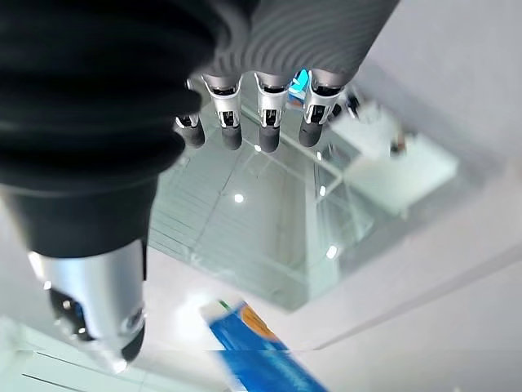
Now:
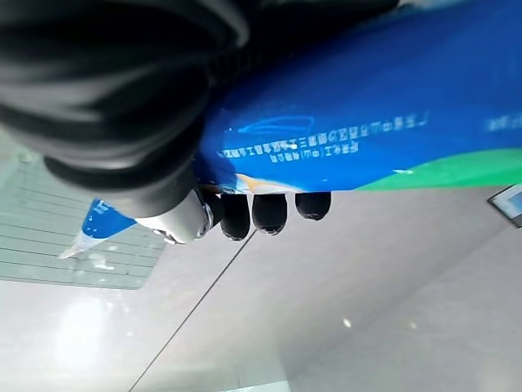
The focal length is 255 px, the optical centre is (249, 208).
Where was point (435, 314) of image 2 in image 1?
out of view
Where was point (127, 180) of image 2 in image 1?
on the gripper
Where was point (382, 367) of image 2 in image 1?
out of view
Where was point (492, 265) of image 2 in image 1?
out of view
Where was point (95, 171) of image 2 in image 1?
on the gripper
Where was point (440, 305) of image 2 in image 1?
out of view
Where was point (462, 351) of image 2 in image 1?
out of view
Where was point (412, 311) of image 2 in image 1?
out of view
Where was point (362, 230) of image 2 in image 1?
out of view
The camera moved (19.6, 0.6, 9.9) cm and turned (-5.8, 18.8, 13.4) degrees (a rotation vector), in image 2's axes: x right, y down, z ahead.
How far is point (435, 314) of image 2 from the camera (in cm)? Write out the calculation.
Match in image 1: out of view, so can't triangulate
Depth ≈ 100.6 cm
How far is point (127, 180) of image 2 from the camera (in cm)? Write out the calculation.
Match in image 1: it moves with the camera, so can't triangulate
Depth ≈ 6.2 cm
